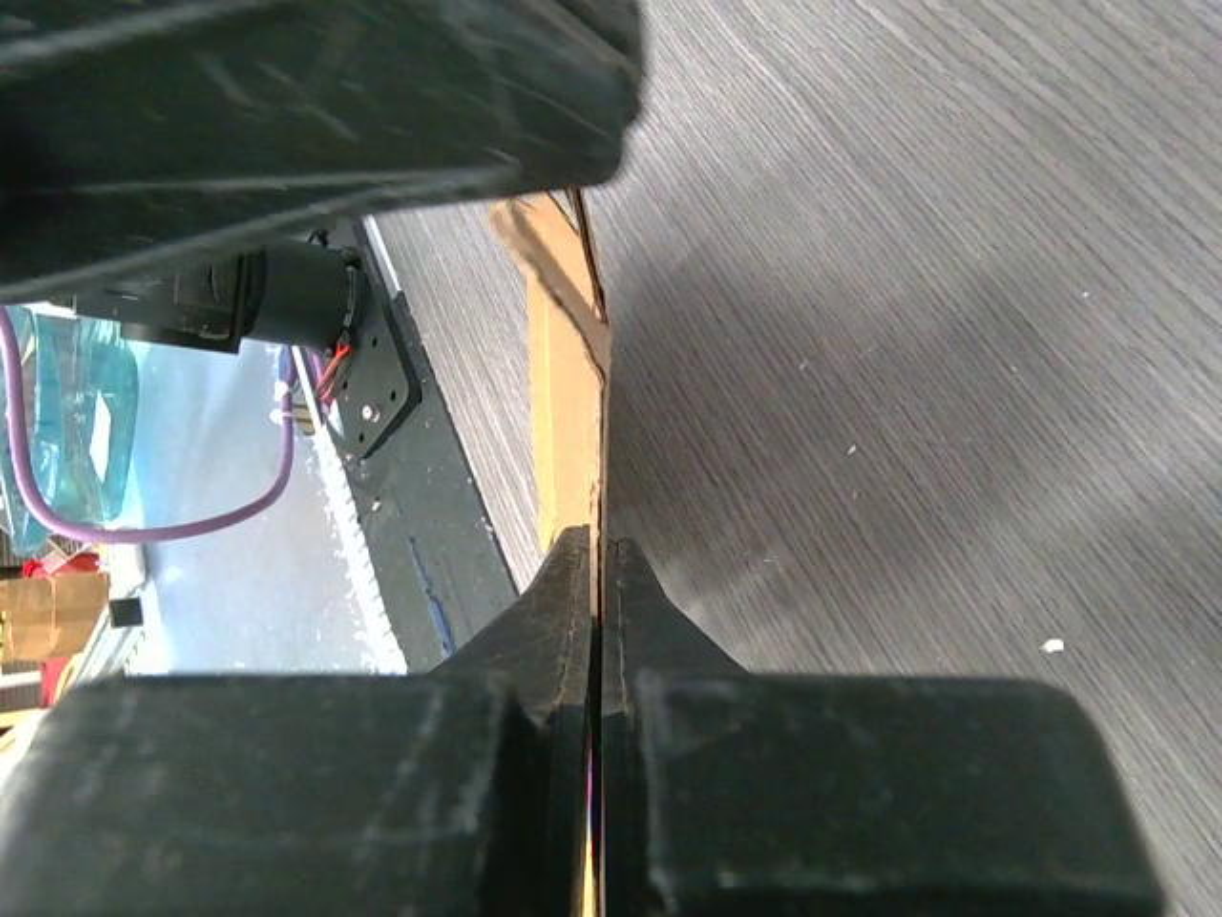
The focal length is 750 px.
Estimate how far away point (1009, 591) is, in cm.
21.1
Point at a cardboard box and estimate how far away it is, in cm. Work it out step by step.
Pixel: (48, 616)
Edges: (54, 577), (54, 656)
Apparent size = 656 − 577 = 79 px
Actual size ≈ 25.2 cm
Depth = focal length × actual size / apparent size = 750 × 25.2 / 79 = 239.2 cm
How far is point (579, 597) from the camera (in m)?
0.11
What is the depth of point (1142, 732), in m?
0.19
